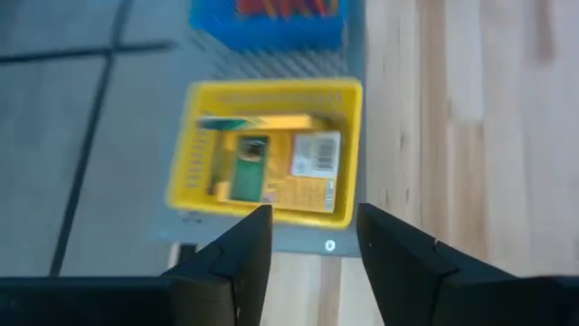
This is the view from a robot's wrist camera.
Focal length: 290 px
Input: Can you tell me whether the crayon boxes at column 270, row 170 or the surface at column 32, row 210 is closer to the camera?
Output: crayon boxes at column 270, row 170
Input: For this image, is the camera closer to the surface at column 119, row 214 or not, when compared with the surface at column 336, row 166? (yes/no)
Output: No.
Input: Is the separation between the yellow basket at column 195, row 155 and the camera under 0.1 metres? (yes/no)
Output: No.
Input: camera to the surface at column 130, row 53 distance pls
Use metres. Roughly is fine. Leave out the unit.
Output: 1.8
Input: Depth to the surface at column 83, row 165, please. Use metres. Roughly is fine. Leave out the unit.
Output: 1.7
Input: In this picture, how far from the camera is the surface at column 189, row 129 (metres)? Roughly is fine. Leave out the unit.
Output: 0.3
